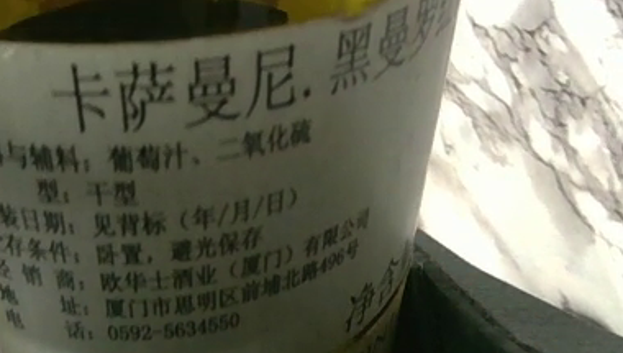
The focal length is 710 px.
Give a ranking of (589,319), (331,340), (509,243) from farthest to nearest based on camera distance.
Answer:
1. (509,243)
2. (589,319)
3. (331,340)

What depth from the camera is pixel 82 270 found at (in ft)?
0.225

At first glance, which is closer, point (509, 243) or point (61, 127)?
point (61, 127)

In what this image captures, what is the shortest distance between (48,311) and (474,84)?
0.357 m

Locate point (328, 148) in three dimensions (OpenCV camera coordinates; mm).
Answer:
(1, -3, 73)

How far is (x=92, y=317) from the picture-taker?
0.237 ft

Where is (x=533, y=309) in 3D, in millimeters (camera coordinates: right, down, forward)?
(28, 17, 99)

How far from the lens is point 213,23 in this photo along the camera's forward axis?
60 millimetres

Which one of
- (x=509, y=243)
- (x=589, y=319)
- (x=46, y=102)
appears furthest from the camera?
(x=509, y=243)

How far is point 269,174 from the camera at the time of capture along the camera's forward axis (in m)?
0.070

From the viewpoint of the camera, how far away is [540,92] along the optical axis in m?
0.365

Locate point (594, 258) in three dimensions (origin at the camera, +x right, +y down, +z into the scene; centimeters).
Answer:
(13.4, 3.9, 36.5)

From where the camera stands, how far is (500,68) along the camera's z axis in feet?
1.259

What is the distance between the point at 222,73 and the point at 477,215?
386 mm

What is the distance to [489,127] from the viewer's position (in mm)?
403

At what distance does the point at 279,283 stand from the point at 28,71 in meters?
0.035

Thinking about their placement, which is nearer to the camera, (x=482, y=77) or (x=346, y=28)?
(x=346, y=28)

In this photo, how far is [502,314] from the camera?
0.313ft

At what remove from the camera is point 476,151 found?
0.417 m

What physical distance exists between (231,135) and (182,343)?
0.025 meters

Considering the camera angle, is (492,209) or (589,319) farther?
(492,209)

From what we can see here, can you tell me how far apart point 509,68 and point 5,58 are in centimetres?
34.7

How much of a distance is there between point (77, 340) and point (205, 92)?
3.2 cm
